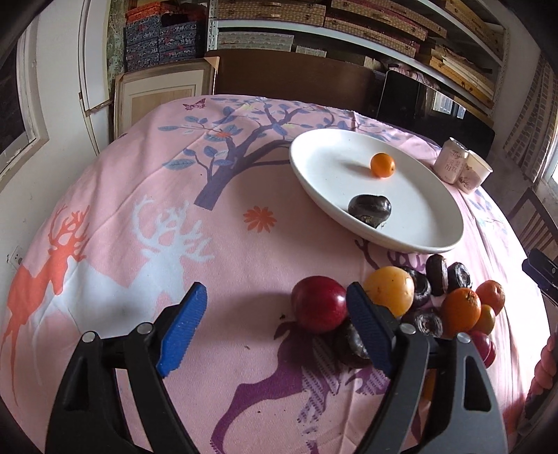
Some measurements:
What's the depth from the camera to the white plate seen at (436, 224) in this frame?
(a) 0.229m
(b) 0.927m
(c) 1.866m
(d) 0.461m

(a) 0.229m

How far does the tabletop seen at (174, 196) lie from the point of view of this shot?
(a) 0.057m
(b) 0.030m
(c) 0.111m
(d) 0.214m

(d) 0.214m

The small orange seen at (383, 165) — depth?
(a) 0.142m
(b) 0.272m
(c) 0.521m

(b) 0.272m

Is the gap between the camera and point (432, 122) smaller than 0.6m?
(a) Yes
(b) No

(b) No

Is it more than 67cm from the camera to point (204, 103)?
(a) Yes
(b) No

(b) No

